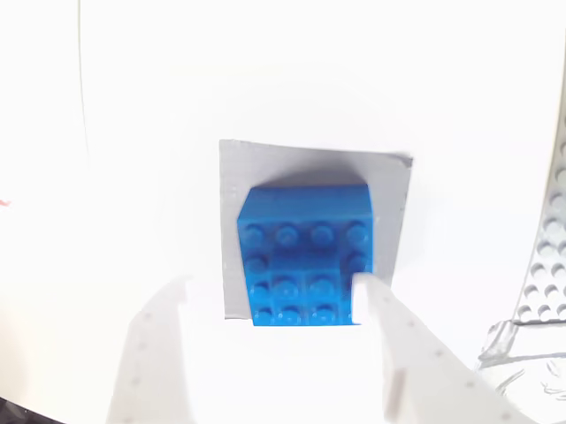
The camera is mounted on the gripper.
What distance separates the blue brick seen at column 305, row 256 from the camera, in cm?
about 11.5 centimetres
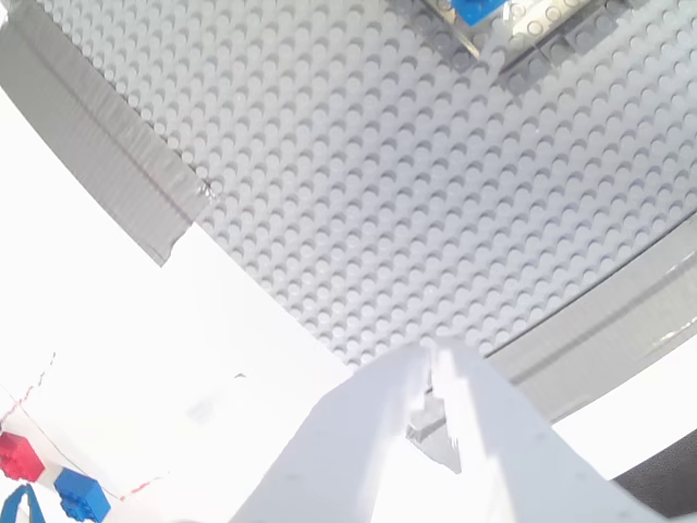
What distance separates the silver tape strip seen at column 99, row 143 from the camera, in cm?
about 21.7 centimetres
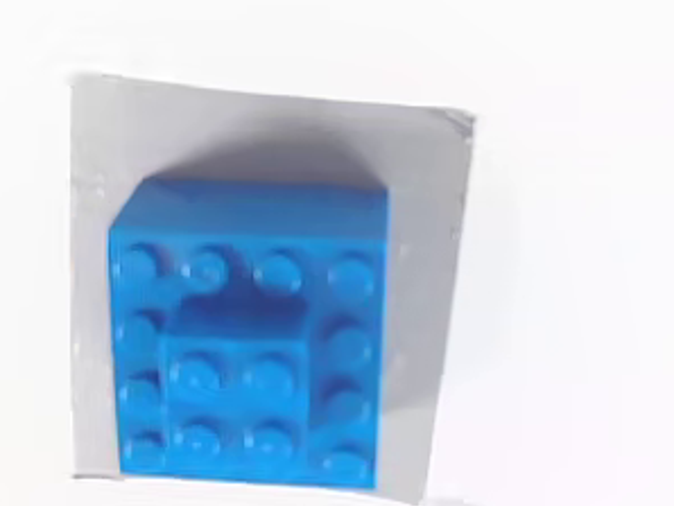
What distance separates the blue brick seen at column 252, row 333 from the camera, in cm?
about 13.7 centimetres
